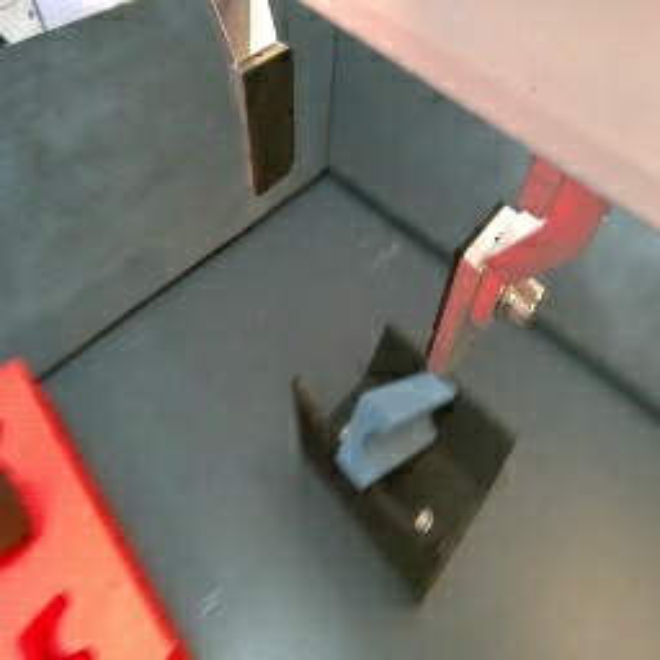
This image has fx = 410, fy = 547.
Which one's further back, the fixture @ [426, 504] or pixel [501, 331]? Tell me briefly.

Pixel [501, 331], it's more distant.

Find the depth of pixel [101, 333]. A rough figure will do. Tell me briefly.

Somewhere near 395 millimetres.

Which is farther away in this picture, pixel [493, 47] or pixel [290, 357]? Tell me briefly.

Pixel [290, 357], by depth.

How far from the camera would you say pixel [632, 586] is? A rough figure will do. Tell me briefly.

266 millimetres, roughly.

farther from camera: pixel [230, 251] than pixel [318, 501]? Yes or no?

Yes.

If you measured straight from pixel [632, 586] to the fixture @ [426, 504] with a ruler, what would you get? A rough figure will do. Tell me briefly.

About 137 millimetres apart.

